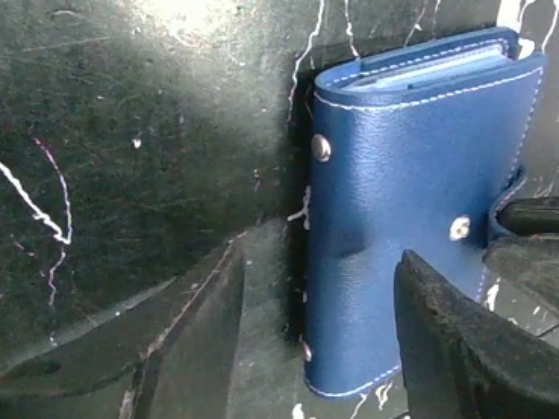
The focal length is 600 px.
**What is the range offset of point x=20, y=11 behind point x=41, y=387, in cm? Round it.**
Close to 4 cm.

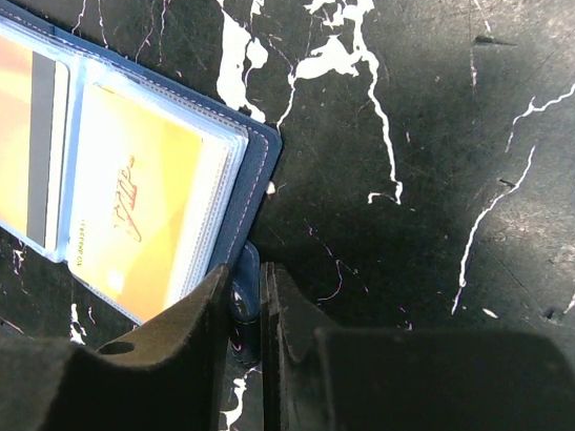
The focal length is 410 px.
**What is the range offset of point x=200, y=272 behind point x=317, y=35, in cm? Round it.**
Close to 3 cm.

